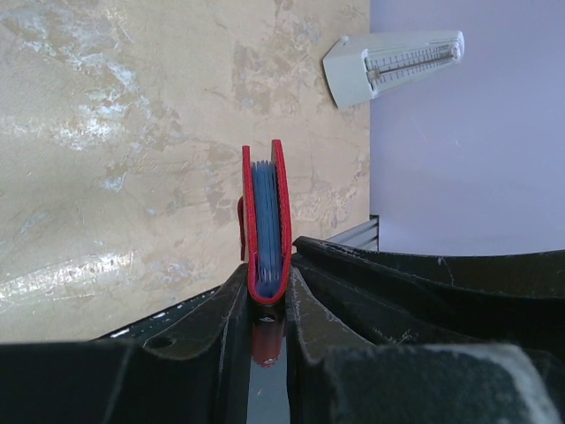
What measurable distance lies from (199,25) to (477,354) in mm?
425

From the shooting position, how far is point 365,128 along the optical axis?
2.341 ft

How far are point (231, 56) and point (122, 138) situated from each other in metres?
0.176

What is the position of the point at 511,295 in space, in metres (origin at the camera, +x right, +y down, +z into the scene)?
(0.075, 0.027, 0.115)

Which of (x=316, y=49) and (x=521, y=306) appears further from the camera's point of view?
(x=316, y=49)

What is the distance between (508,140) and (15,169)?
2.298 ft

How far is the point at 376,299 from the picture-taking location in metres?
0.146

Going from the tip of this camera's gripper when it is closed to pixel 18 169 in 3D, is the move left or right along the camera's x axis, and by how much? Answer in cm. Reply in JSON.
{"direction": "left", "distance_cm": 19.8}

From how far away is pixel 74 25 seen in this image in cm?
28.1

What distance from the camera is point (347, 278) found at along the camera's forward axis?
160mm

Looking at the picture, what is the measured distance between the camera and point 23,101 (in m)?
0.259

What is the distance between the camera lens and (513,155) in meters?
0.607

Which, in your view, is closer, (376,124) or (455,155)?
(455,155)

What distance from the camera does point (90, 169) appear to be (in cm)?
30.1

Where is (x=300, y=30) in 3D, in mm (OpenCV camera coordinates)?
(19, -279, 518)

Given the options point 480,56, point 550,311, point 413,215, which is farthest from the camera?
point 413,215

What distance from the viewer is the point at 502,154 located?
61.6cm

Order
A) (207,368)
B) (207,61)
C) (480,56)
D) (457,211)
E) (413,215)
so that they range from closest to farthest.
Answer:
1. (207,368)
2. (207,61)
3. (480,56)
4. (457,211)
5. (413,215)

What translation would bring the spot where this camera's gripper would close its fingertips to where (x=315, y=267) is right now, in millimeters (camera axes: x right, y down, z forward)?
(22, 2, 23)

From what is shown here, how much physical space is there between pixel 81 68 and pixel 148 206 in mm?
134

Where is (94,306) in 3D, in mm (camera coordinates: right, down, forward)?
(-178, 85, 314)

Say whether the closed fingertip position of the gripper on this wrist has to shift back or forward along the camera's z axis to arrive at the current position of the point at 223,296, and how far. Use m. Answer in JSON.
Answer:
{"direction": "back", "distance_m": 0.045}

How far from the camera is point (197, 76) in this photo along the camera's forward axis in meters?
0.380

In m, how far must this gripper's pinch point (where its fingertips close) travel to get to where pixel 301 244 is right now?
0.036

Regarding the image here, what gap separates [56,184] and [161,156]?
4.02 inches

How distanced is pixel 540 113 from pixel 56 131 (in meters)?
0.688

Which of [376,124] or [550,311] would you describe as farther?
[376,124]
